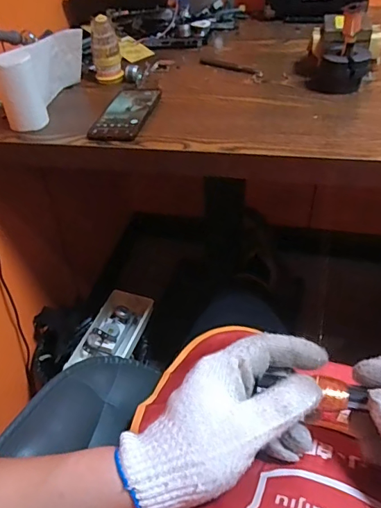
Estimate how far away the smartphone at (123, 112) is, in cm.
67.4
